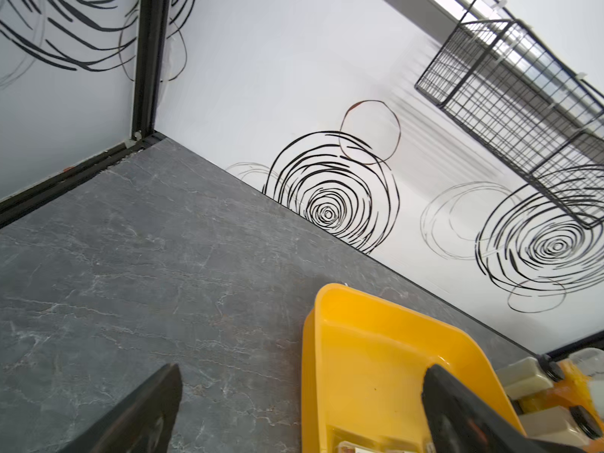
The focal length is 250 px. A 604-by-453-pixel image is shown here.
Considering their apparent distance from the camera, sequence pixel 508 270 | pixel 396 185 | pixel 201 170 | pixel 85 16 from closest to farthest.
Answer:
pixel 85 16
pixel 201 170
pixel 396 185
pixel 508 270

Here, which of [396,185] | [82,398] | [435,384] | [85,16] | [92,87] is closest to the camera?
[435,384]

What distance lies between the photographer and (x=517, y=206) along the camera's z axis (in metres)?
0.527

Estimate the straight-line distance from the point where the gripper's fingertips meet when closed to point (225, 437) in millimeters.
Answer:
234

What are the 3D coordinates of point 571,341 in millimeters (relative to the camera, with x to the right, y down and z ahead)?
(735, 293, 683)

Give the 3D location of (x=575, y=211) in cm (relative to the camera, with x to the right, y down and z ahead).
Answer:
(55.0, -2.8, 50.8)

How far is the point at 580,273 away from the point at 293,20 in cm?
79.6

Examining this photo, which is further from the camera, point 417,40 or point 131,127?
point 131,127

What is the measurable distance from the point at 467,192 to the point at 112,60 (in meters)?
0.686

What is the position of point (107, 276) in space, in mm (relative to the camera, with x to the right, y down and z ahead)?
(-232, 55, 301)

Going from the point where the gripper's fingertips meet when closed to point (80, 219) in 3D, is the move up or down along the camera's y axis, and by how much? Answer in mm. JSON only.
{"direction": "up", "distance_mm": 60}

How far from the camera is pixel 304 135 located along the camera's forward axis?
528mm

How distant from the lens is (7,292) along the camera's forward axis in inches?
9.77

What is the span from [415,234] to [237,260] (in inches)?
16.63

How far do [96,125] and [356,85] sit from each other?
460mm

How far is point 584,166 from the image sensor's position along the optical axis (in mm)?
463

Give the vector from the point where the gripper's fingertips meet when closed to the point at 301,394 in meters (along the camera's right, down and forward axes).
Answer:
(-0.001, 0.141, 0.213)

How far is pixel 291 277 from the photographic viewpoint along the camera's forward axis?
440 mm

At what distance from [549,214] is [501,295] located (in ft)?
0.741

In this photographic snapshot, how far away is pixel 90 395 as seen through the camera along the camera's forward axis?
0.229 m

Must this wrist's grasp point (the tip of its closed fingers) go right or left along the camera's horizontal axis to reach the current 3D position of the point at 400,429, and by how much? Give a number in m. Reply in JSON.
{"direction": "right", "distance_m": 0.135}

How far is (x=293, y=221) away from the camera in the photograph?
0.549 metres

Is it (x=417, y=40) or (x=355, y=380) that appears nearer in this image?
(x=355, y=380)

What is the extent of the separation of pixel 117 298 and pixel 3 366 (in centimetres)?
9.3

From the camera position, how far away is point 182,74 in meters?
0.503

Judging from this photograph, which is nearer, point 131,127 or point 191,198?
point 191,198

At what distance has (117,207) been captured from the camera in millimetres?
367
